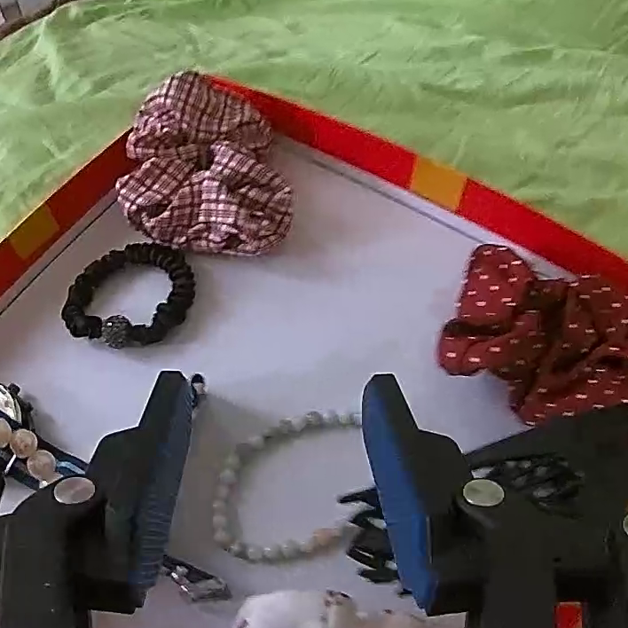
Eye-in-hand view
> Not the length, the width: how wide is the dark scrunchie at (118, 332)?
6.0 cm
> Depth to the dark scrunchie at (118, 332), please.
21.2 cm
